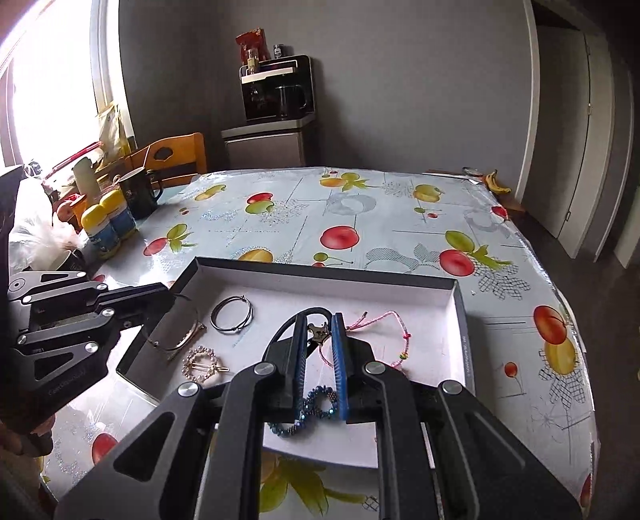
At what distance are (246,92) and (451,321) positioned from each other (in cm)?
146.6

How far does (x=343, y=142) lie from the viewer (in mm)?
1274

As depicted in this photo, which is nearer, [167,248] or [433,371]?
[433,371]

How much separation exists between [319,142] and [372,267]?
122.0 cm

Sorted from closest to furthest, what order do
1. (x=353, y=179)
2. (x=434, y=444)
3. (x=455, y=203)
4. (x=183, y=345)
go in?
(x=434, y=444)
(x=183, y=345)
(x=455, y=203)
(x=353, y=179)

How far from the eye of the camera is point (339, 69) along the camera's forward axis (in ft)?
3.288

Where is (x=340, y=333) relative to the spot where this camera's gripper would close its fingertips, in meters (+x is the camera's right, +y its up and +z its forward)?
(0.009, 0.006, -0.028)

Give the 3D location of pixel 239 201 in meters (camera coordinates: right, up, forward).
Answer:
(-0.161, 0.127, 0.484)

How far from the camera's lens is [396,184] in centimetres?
48.4

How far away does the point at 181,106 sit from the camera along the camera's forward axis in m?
1.036

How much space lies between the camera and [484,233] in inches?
13.13

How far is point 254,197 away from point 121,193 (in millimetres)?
312

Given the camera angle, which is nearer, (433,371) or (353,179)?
(433,371)

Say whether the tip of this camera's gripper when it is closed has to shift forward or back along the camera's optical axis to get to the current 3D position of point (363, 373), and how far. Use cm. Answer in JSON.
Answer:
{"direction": "back", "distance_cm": 5.3}

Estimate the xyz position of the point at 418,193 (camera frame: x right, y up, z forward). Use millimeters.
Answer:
(202, 139, 451)

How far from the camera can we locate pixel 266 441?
15.1 cm

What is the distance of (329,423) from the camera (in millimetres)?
161

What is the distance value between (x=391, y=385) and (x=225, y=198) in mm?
524

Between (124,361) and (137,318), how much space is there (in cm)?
11.0

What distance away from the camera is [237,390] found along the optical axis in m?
0.067

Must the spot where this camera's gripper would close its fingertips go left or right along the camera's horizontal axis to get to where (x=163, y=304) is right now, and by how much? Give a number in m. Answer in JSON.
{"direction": "left", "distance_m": 0.102}

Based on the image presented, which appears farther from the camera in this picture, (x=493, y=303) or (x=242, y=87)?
(x=242, y=87)

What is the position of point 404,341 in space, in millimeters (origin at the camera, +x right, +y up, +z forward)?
(81, -73, 212)

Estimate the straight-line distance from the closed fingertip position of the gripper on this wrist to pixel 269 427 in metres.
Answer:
0.107

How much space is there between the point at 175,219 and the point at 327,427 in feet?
1.615

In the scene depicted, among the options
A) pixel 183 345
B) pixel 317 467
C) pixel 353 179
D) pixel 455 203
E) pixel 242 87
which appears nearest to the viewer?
pixel 317 467

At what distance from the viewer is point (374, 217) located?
1.276 ft
